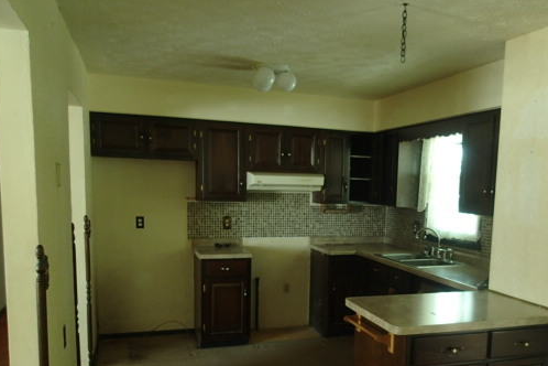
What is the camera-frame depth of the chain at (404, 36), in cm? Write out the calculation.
Edges: (405, 2), (402, 63)
Real span across the line of sight ≈ 30.7 cm
Apparent span = sqrt((405 - 402)^2 + (63 - 2)^2) = 61 px
Focal length ≈ 510 px
Distance = focal length * real span / apparent span = 510 * 30.7 / 61 = 256.7 cm
